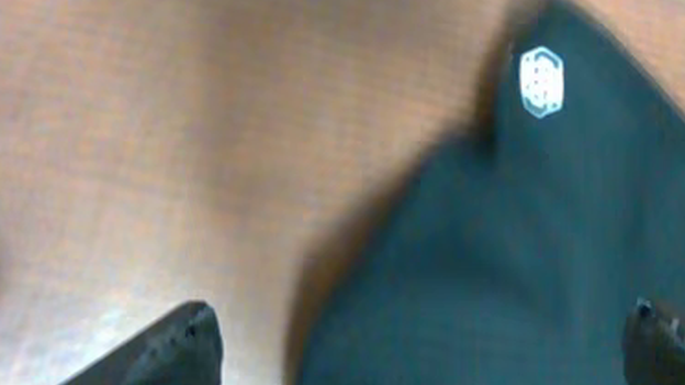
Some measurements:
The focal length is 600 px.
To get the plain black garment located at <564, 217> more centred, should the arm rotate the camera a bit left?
no

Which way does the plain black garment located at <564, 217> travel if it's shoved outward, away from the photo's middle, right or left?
right

